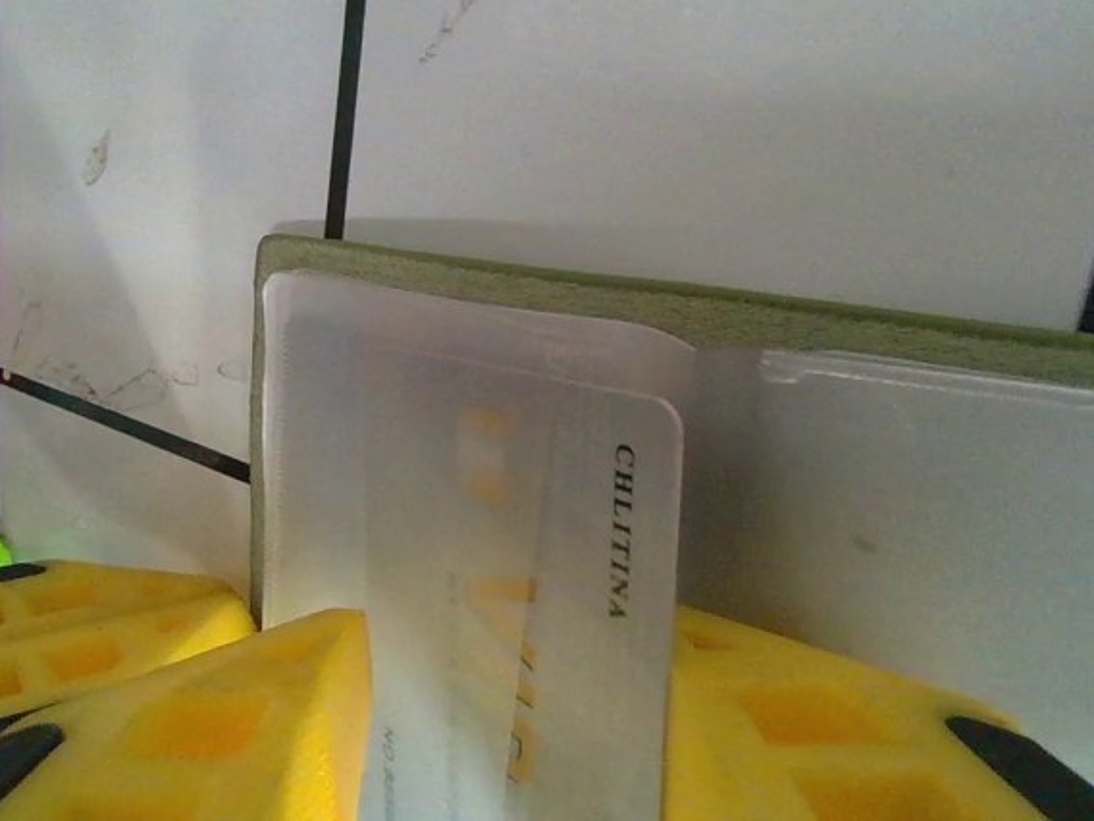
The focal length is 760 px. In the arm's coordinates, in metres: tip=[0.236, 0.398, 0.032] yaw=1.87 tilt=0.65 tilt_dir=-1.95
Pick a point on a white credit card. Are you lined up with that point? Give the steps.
White credit card: at (613, 592)
Where the gripper would land if lowered straight down: (507, 637)
Gap right in the image ~ 0.016 m
Gap up in the image ~ 0.010 m
Image right, in the arm's axes = (cos(yaw), sin(yaw)) = (cos(1.87), sin(1.87)) = (-0.295, 0.956)
Image up, in the arm's axes = (-sin(yaw), cos(yaw)) = (-0.956, -0.295)
Move = gap right * image right + gap up * image up = 0.016 * (-0.295, 0.956) + 0.010 * (-0.956, -0.295) = (-0.014, 0.012) m
Target = tip + move = (0.236, 0.398) + (-0.014, 0.012) = (0.222, 0.410) m
Distance to move = sqrt((-0.014)**2 + 0.012**2) = 0.018 m
Lined up (within 0.02 m)? 0.018 < 0.02, so yes
